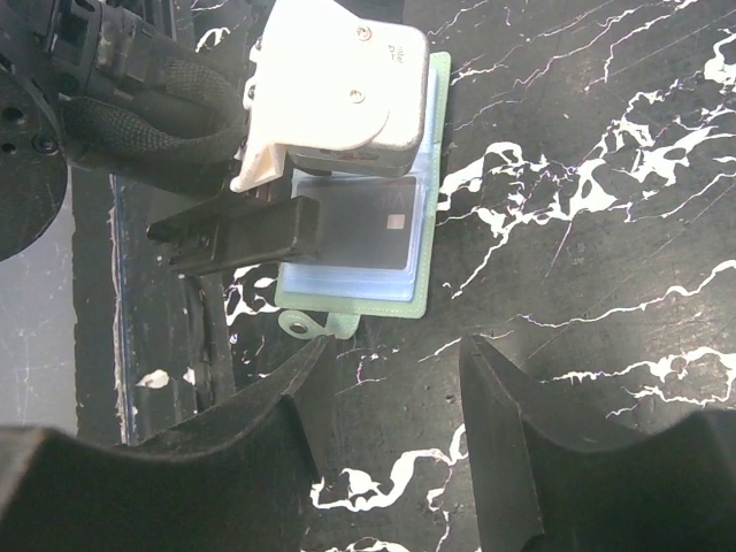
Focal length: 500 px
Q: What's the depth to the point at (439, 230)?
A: The depth is 28.0 cm.
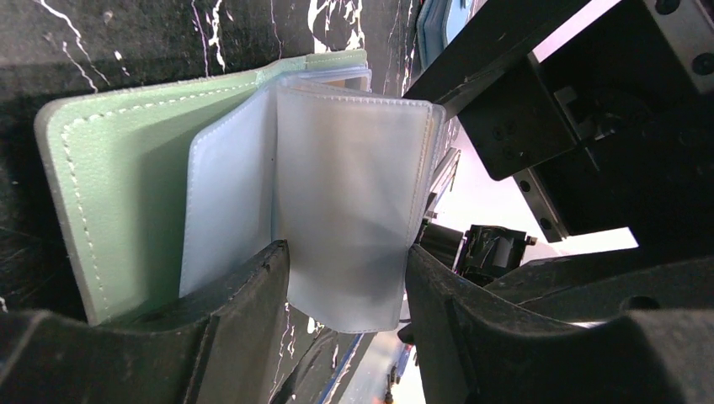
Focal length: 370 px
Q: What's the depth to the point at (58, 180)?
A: The depth is 6.5 cm.
